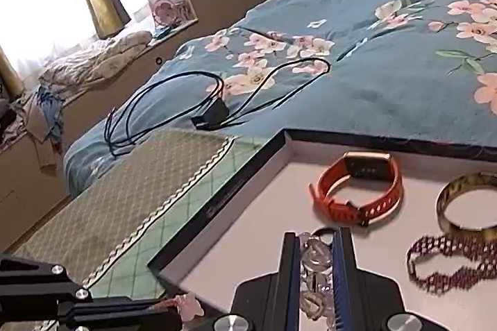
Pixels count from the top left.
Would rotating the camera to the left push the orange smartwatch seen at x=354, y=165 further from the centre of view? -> yes
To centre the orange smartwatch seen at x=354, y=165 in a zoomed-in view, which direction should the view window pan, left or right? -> right
